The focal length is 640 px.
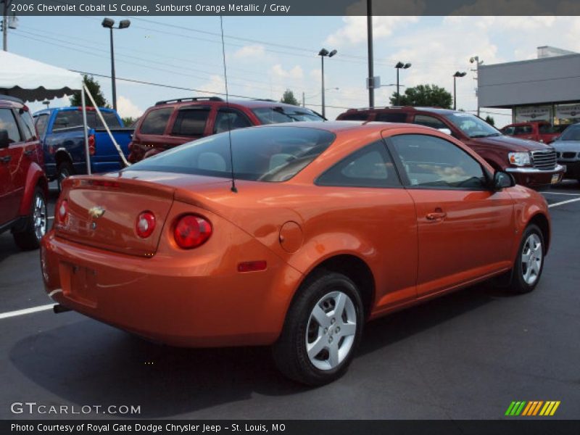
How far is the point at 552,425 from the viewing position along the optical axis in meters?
3.17

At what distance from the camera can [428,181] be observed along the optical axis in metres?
4.52

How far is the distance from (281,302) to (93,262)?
3.43ft

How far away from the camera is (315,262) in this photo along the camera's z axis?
3477 mm

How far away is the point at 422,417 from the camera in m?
3.24

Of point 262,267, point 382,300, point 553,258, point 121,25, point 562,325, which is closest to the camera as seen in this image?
point 262,267

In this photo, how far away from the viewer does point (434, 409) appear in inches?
131

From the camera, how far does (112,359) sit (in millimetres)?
4086

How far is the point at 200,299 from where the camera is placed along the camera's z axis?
10.3 feet

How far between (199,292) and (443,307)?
2.77 metres

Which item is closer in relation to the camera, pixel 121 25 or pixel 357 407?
pixel 357 407

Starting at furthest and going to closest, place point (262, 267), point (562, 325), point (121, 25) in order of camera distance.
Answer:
point (121, 25)
point (562, 325)
point (262, 267)

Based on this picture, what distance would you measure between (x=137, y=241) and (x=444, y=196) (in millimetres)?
2252

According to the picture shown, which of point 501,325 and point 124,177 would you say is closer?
point 124,177

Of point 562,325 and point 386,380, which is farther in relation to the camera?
point 562,325

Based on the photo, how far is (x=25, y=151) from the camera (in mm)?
7762

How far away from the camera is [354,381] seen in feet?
12.2

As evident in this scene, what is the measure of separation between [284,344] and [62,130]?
39.7 ft

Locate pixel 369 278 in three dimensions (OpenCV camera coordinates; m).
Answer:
(0.49, 0.38, 3.93)

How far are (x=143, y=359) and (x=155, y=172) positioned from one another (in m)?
1.20

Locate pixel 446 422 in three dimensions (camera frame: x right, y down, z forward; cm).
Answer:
(79, 103, 320)

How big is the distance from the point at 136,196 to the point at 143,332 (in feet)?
2.41

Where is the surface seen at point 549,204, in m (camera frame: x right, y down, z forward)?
(4.98, -0.26, 12.21)
